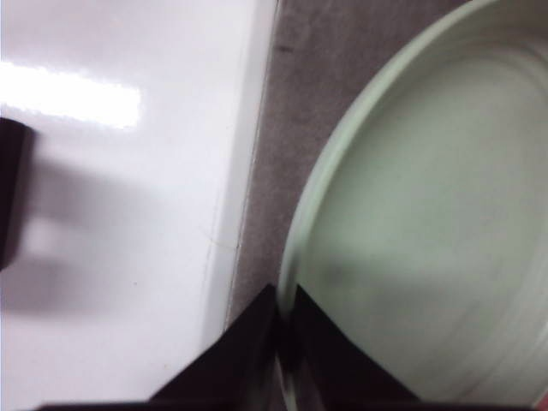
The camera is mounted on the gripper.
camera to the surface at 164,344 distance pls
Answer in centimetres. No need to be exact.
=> Around 22 cm
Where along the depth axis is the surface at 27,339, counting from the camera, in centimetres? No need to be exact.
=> Around 21 cm
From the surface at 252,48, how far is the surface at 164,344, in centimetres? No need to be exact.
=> Around 18 cm
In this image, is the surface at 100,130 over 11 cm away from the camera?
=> Yep
